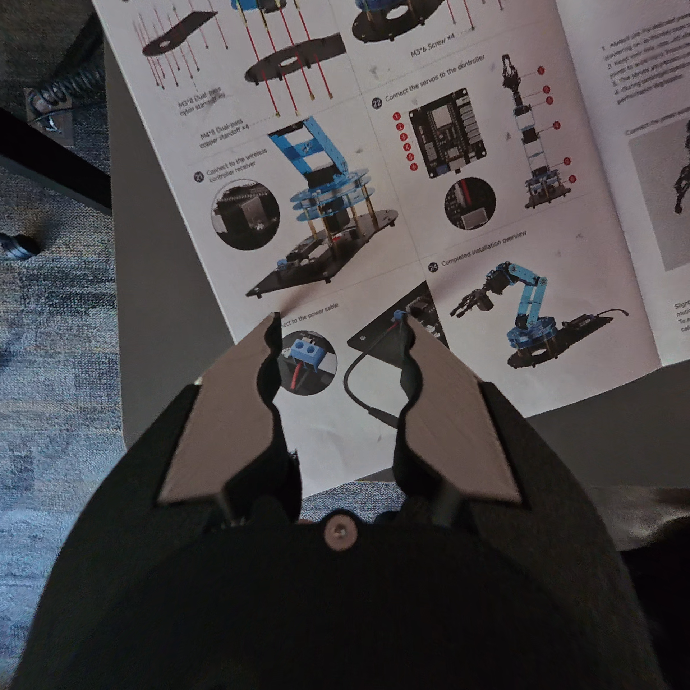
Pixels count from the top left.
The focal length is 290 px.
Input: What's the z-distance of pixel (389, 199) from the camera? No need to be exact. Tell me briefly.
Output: About 0.15 m from the camera.
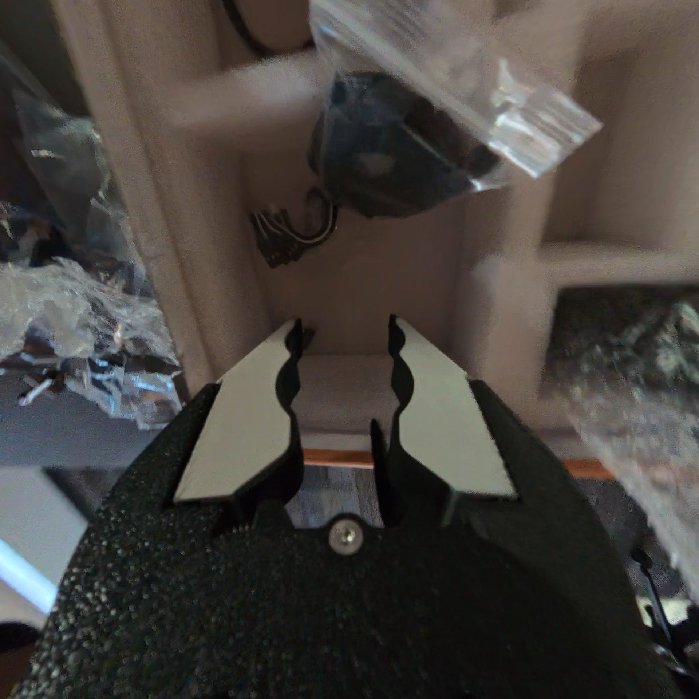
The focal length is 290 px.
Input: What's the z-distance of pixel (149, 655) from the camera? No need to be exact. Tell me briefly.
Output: About 0.04 m from the camera.
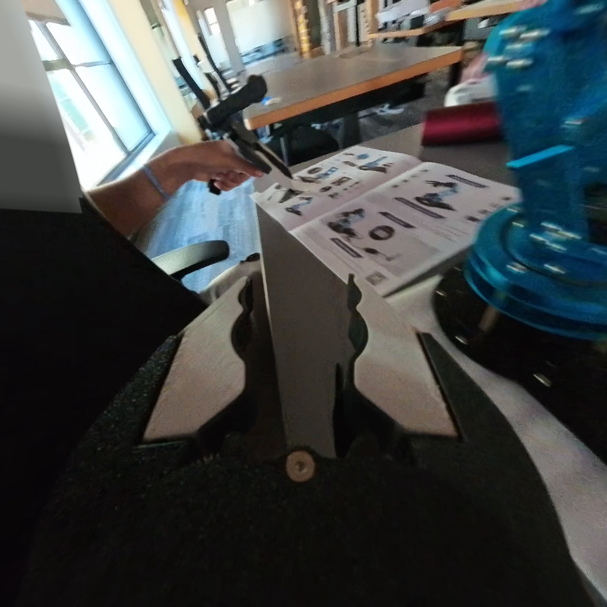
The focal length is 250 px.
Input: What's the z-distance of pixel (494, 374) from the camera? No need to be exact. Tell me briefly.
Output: About 0.20 m from the camera.
